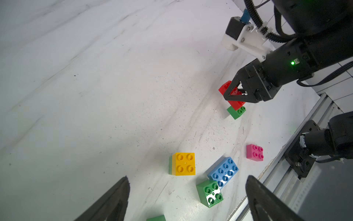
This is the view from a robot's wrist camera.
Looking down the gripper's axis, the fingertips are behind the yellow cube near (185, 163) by 7 cm.
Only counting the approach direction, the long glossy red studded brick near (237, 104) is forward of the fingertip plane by 20 cm.
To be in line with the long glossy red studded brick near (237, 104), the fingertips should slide 13 cm right.
